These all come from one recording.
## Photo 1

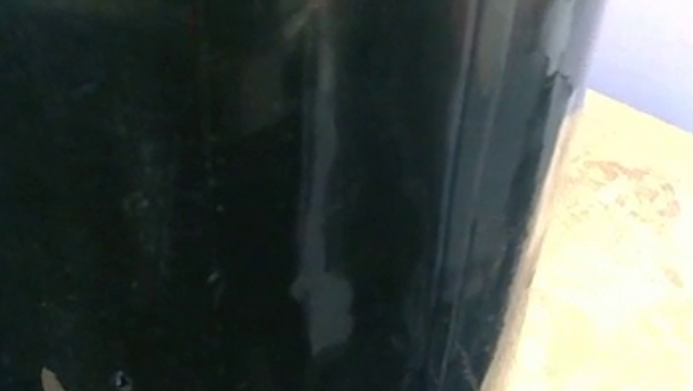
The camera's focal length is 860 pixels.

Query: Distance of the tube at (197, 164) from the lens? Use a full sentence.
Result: In camera coordinates, the tube at (197, 164) has a depth of 49 mm.
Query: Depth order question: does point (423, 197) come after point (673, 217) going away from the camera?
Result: no
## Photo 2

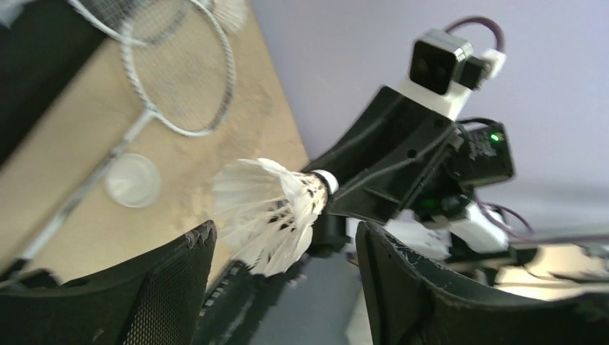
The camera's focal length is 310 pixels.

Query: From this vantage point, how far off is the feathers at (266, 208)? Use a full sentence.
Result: Measured from the camera, the feathers at (266, 208) are 171 mm away.
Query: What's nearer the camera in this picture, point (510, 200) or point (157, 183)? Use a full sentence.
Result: Comparing point (510, 200) with point (157, 183), the nearer to the camera is point (157, 183).
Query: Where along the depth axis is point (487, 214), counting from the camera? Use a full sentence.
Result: The camera sees point (487, 214) at a depth of 469 mm.
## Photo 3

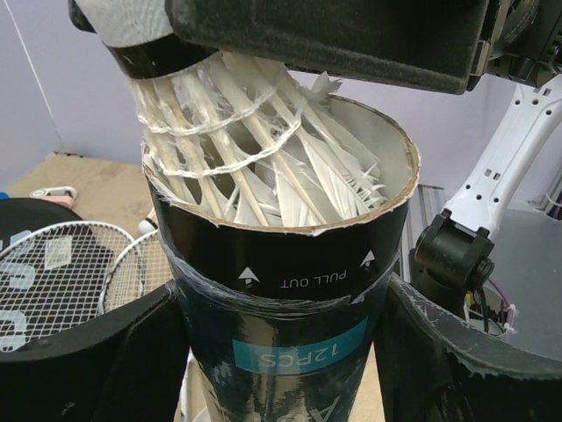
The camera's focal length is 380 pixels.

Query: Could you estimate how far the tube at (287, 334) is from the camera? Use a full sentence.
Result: The depth of the tube at (287, 334) is 94 mm.
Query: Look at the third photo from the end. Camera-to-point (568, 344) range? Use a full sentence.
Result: The camera sees point (568, 344) at a depth of 479 mm.
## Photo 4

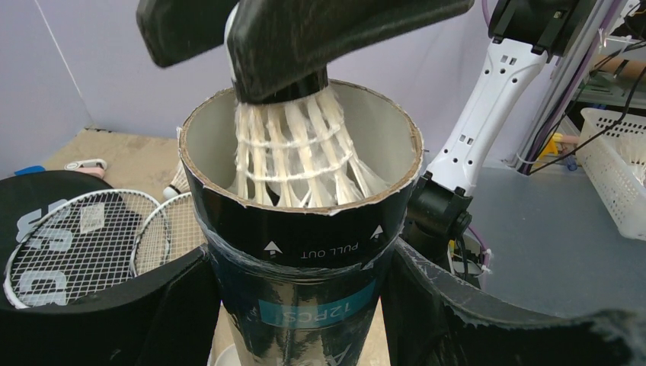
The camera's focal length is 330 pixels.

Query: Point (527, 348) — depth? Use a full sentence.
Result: The estimated depth of point (527, 348) from the camera is 48 mm.
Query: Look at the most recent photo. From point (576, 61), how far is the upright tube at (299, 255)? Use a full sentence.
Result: Taking depth into account, point (576, 61) and the upright tube at (299, 255) are 703 mm apart.
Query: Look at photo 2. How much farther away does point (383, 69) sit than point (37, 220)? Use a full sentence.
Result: Measured from the camera, point (383, 69) sits behind point (37, 220) by 416 mm.
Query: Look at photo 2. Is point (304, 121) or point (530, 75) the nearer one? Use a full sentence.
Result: Of point (304, 121) and point (530, 75), the one in front from the camera's view is point (530, 75).
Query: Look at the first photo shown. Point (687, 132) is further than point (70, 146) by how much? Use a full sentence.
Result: From the camera, point (687, 132) is more distant than point (70, 146) by 623 mm.
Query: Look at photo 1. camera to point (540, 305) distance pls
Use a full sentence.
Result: The camera depth at point (540, 305) is 501 mm.
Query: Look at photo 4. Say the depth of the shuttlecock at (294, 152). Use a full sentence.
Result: Relative to the camera, the shuttlecock at (294, 152) sits at a depth of 86 mm.
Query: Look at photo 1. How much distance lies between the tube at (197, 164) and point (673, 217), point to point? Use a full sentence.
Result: As the crow flies, the tube at (197, 164) to point (673, 217) is 582 mm.
